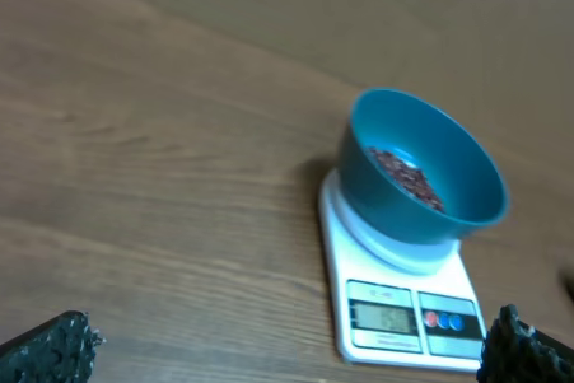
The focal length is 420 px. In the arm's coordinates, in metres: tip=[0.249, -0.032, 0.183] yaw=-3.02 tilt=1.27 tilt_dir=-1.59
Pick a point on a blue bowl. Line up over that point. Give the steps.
Blue bowl: pixel (397, 125)
Spot straight below the gripper: below the image
Offset right in the image: about 0.172 m
Offset up in the image: about 0.321 m
Image right, in the arm's axes = (cos(yaw), sin(yaw)) = (cos(-3.02), sin(-3.02)) = (-0.993, -0.121)
Image up, in the arm's axes = (-sin(yaw), cos(yaw)) = (0.121, -0.993)
Move = offset right * image right + offset up * image up = 0.172 * (-0.993, -0.121) + 0.321 * (0.121, -0.993) = (-0.132, -0.340) m
New position = tip + move = (0.249, -0.032) + (-0.132, -0.340) = (0.117, -0.372) m
Length of the move = sqrt((-0.132)^2 + (-0.340)^2) = 0.365 m
Lined up before the move (within 0.02 m)? 0.365 >= 0.02, so no
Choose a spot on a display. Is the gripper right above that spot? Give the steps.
Display: pixel (377, 317)
Spot straight below the gripper: below the image
Offset right in the image: about 0.153 m
Offset up in the image: about 0.121 m
Image right, in the arm's axes = (cos(yaw), sin(yaw)) = (cos(-3.02), sin(-3.02)) = (-0.993, -0.121)
Image up, in the arm's axes = (-sin(yaw), cos(yaw)) = (0.121, -0.993)
Move = offset right * image right + offset up * image up = 0.153 * (-0.993, -0.121) + 0.121 * (0.121, -0.993) = (-0.137, -0.139) m
New position = tip + move = (0.249, -0.032) + (-0.137, -0.139) = (0.112, -0.171) m
Length of the move = sqrt((-0.137)^2 + (-0.139)^2) = 0.195 m
Lined up (within 0.02 m)? 0.195 >= 0.02, so no
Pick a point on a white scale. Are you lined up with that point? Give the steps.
White scale: pixel (409, 317)
Spot straight below the gripper: below the image
Offset right in the image: about 0.185 m
Offset up in the image: about 0.129 m
Image right, in the arm's axes = (cos(yaw), sin(yaw)) = (cos(-3.02), sin(-3.02)) = (-0.993, -0.121)
Image up, in the arm's axes = (-sin(yaw), cos(yaw)) = (0.121, -0.993)
Move = offset right * image right + offset up * image up = 0.185 * (-0.993, -0.121) + 0.129 * (0.121, -0.993) = (-0.168, -0.150) m
New position = tip + move = (0.249, -0.032) + (-0.168, -0.150) = (0.081, -0.182) m
Length of the move = sqrt((-0.168)^2 + (-0.150)^2) = 0.225 m
Lined up (within 0.02 m)? 0.225 >= 0.02, so no
